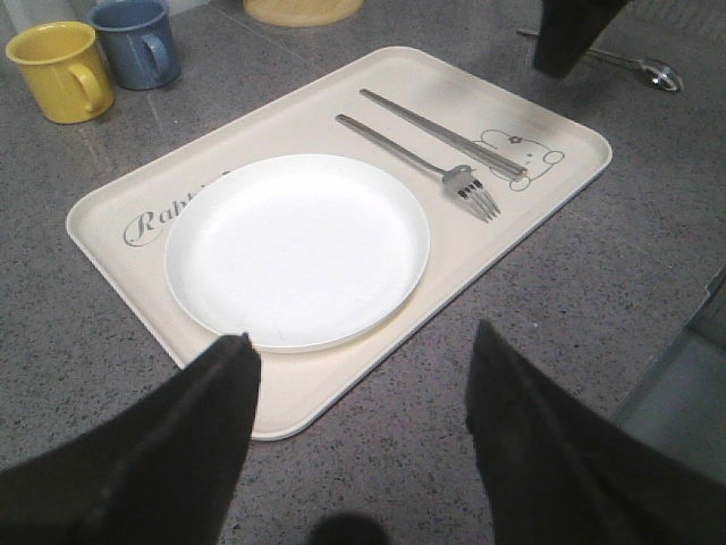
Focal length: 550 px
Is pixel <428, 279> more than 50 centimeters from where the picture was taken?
Nope
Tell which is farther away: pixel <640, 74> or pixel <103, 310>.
Pixel <640, 74>
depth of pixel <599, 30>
38.6 centimeters
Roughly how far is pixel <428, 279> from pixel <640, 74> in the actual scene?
35.0 centimeters
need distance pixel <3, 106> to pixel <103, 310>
31.0 centimeters
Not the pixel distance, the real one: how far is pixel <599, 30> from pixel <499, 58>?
21.0 centimeters
